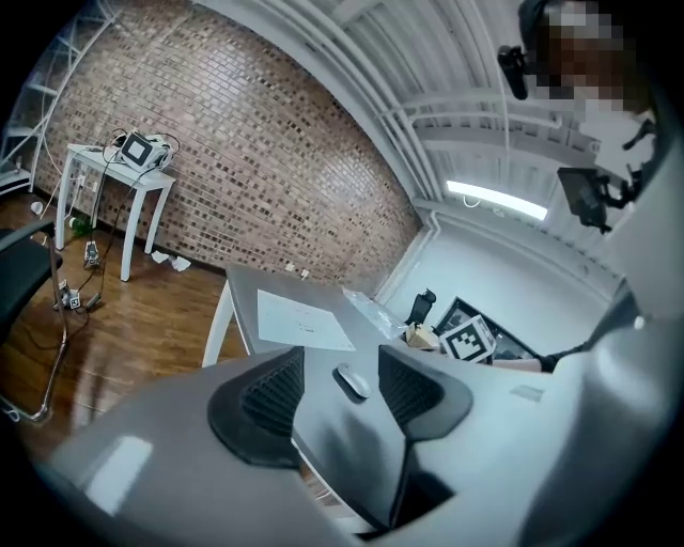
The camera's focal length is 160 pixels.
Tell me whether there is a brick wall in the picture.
Yes, there is.

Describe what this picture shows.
A wide-angle view from a gripper shows its two dark jaws above a grey table with a computer mouse and a sheet of paper, in a room with a brick wall, a wooden floor and a white ceiling.

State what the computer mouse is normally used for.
It is used to move a pointer and click on things on a computer screen.

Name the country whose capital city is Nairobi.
Kenya

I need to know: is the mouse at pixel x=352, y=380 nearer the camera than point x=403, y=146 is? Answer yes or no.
yes

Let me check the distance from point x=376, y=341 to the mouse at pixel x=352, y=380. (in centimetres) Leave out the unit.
33

